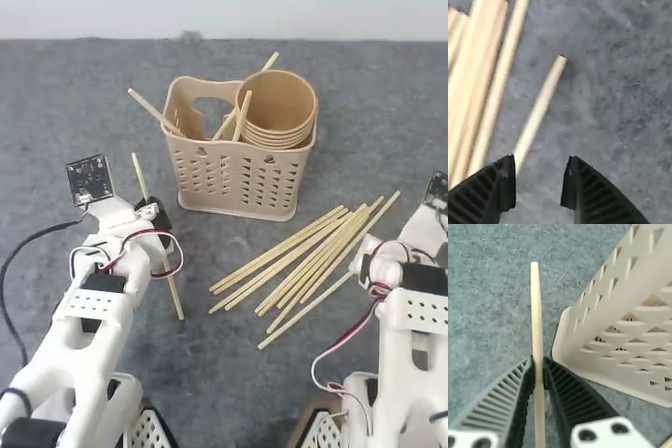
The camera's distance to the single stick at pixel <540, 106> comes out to 17.0 cm.
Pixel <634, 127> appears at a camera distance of 16.7 cm.
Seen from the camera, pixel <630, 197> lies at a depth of 16.8 cm.
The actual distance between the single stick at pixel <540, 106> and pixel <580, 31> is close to 4.1 cm.
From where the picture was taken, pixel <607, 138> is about 16.9 cm away.
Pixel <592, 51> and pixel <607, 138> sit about 4.3 cm from each other.
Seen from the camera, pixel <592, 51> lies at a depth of 16.8 cm.
